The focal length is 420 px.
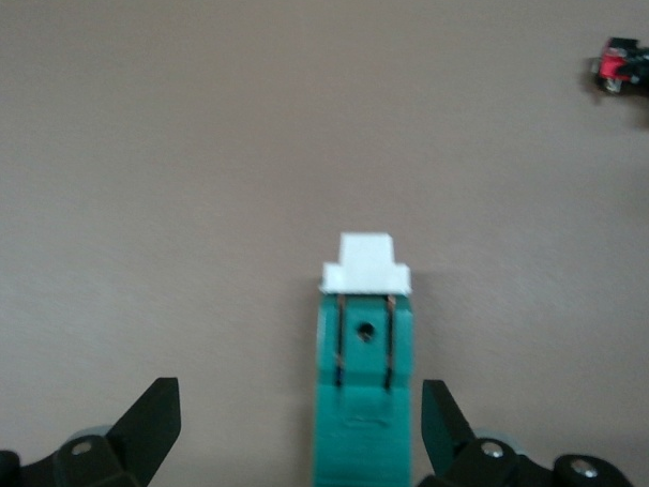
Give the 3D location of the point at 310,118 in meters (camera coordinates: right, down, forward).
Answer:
(-0.009, -0.081, 0.268)

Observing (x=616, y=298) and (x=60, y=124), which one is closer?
(x=616, y=298)

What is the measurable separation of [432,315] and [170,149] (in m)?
0.190

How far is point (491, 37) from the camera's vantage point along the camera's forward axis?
0.280 metres

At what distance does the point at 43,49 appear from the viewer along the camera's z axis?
0.963 feet

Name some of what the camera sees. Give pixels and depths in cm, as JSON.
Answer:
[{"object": "white lever", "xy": [366, 267], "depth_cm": 18.6}, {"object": "load switch", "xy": [364, 414], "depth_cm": 18.2}]

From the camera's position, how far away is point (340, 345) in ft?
0.601

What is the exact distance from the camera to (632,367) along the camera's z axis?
8.43 inches

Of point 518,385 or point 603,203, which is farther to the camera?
point 603,203

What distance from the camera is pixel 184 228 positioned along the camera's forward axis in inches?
9.78

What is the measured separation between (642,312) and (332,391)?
6.90 inches

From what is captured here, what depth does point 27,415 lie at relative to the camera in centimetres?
22.0

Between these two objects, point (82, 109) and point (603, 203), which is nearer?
point (603, 203)

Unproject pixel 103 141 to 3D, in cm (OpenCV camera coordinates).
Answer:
(-14.3, -6.6, 26.9)

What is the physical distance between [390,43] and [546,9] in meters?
0.112

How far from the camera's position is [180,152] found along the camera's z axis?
0.264m

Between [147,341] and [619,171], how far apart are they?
293mm

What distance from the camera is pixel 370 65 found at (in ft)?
0.911
